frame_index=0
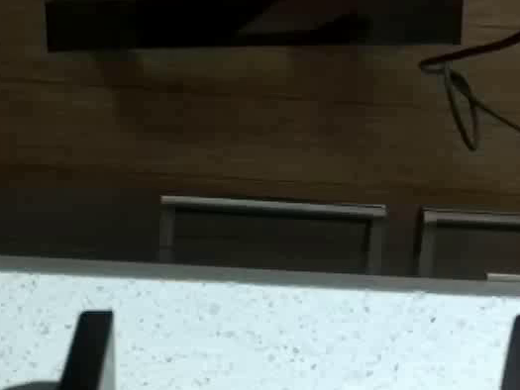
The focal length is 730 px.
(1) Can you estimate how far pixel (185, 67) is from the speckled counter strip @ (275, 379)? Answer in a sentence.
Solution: The straight-line distance between the speckled counter strip @ (275, 379) and pixel (185, 67) is 5.0 feet.
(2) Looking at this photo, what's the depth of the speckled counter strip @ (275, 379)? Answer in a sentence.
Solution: The depth at the speckled counter strip @ (275, 379) is 1.6 feet.
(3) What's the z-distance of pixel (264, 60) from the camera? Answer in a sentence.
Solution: The range from the camera to pixel (264, 60) is 6.4 feet.
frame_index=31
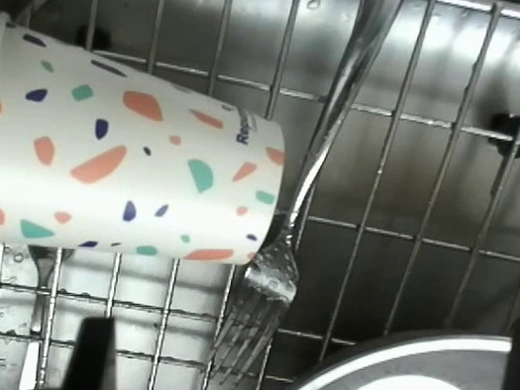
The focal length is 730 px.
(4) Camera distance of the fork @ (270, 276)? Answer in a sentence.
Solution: The camera is separated from the fork @ (270, 276) by 1.1 feet.
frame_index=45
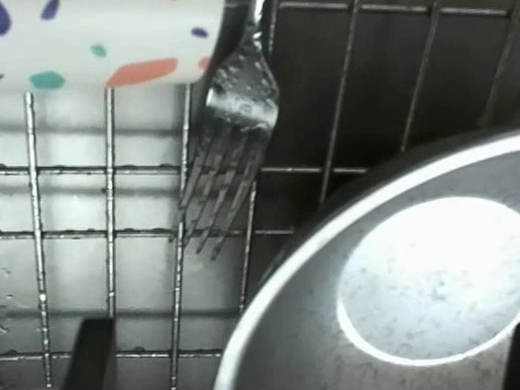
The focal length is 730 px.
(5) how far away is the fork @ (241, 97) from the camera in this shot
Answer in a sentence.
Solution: From the lens, the fork @ (241, 97) is about 0.8 feet away.
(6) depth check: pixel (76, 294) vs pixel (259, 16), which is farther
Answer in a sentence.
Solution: Of pixel (76, 294) and pixel (259, 16), the one farther from the camera is pixel (76, 294).
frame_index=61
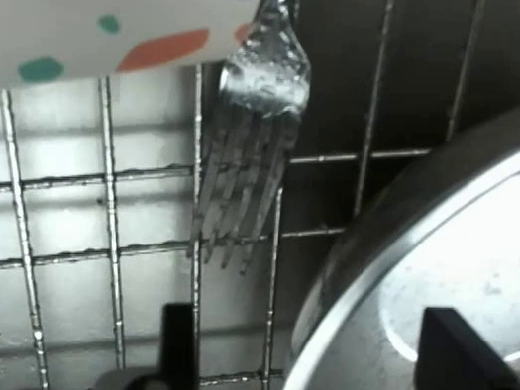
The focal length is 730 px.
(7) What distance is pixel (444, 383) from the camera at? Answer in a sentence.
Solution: Pixel (444, 383) lies at roughly 0.5 feet from the camera.
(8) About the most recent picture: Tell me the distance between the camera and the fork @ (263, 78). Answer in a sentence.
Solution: Measured from the camera, the fork @ (263, 78) is 0.7 feet away.
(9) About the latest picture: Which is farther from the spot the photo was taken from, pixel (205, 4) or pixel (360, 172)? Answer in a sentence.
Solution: Of pixel (205, 4) and pixel (360, 172), the one with the larger depth is pixel (360, 172).
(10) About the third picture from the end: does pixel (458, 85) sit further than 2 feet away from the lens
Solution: No.
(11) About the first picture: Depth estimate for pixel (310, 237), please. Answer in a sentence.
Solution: From the lens, pixel (310, 237) is about 3.2 feet away.
